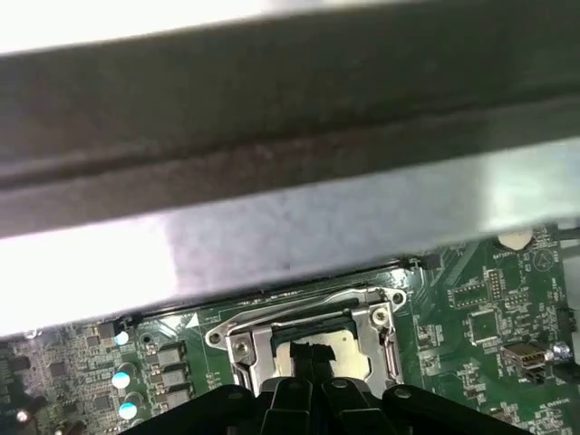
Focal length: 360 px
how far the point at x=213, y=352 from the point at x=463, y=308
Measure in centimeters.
roughly 13.3 cm
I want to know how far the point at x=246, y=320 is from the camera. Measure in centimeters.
roughly 17.7 cm
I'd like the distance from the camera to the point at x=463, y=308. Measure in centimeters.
roughly 19.1 cm
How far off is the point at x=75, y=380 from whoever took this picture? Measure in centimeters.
roughly 17.2 cm
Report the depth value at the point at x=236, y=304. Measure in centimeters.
roughly 17.8 cm
